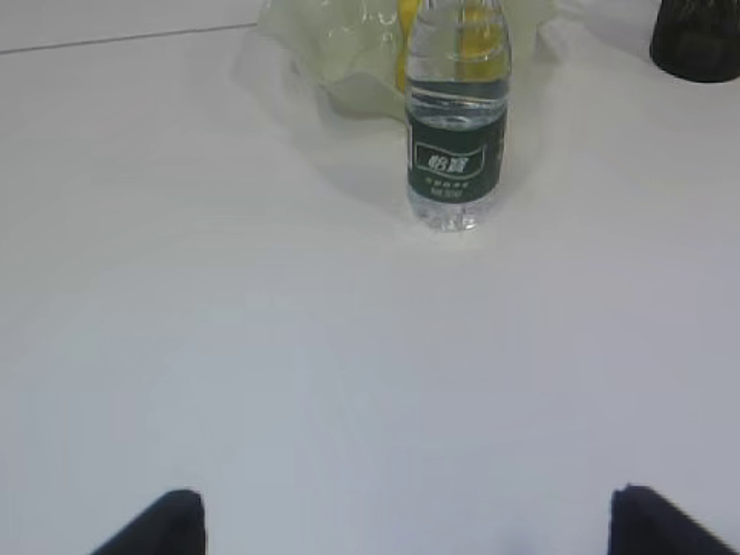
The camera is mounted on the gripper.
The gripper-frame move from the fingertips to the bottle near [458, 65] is 1.2 in right, 2.6 in up and 12.9 in forward.
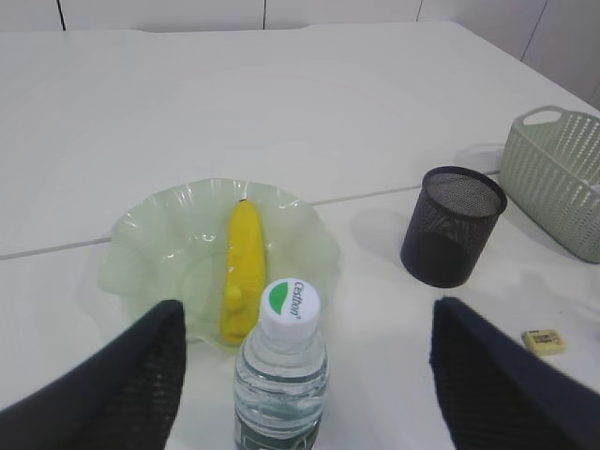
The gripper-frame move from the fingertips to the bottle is 0.5 in left, 4.1 in down and 4.2 in forward.
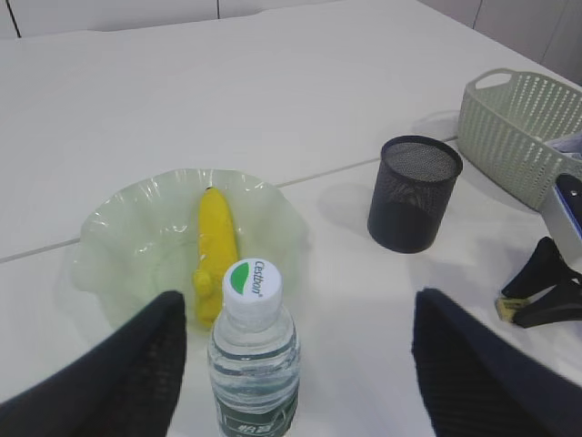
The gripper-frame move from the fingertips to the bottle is 1.0 in left, 3.8 in down and 4.2 in forward.
